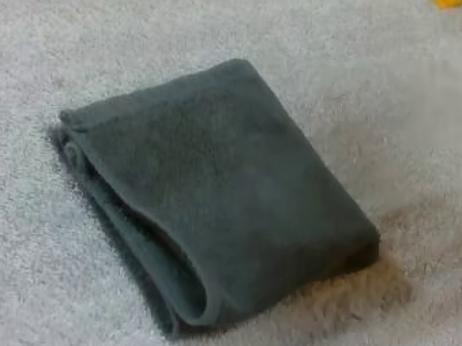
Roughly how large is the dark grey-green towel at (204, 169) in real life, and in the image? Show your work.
Actual span ≈ 13.6 cm
Edges: (155, 88), (282, 297)
Span in pixels = √((282 - 155)² + (297 - 88)²) = 245 px
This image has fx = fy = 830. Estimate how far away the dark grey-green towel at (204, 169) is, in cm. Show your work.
Depth = focal length × actual span / span in pixels = 830 × 13.6 / 245 = 46.1 cm
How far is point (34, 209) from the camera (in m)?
0.385
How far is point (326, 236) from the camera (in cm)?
46.0
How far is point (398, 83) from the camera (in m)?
0.584
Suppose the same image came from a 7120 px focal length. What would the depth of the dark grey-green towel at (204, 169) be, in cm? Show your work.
Depth = focal length × actual span / span in pixels = 7120 × 13.6 / 245 = 395.2 cm
